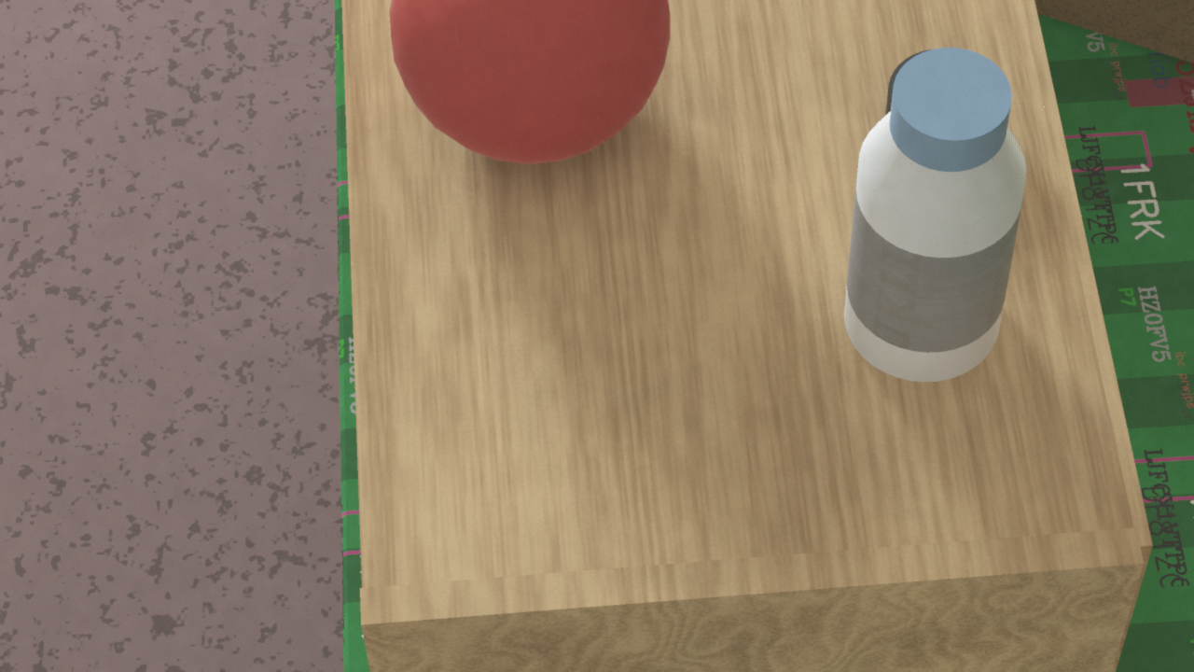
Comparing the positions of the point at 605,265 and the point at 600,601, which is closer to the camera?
the point at 600,601

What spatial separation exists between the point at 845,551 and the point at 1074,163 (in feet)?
1.480

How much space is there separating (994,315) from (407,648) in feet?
0.603

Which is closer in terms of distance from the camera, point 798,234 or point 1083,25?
point 798,234

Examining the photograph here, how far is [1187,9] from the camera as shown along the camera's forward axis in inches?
45.51

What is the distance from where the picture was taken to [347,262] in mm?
1134

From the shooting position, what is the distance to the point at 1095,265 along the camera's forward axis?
112.6 cm

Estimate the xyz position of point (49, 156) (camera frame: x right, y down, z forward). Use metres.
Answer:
(-0.400, -0.131, 2.032)

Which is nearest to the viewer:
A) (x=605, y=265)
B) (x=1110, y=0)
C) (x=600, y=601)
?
(x=600, y=601)

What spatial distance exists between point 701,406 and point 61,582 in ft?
3.739

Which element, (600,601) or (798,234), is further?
(798,234)

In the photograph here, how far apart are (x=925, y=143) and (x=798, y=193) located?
0.378 ft

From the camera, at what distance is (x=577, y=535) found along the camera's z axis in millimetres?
748

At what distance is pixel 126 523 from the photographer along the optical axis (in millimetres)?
1858

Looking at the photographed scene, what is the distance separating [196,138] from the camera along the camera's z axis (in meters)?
2.038

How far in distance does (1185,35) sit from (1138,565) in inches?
18.89

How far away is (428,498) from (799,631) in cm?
10.7

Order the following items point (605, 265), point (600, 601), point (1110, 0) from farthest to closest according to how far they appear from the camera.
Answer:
point (1110, 0) → point (605, 265) → point (600, 601)

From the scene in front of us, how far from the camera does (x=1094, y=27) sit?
1.189 m

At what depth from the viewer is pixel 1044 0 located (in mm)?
1189

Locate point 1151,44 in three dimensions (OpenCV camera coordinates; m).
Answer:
(0.236, -0.124, 1.182)

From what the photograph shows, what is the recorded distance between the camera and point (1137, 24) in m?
1.176

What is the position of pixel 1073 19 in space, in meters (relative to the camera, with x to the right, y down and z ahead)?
(0.204, -0.136, 1.191)
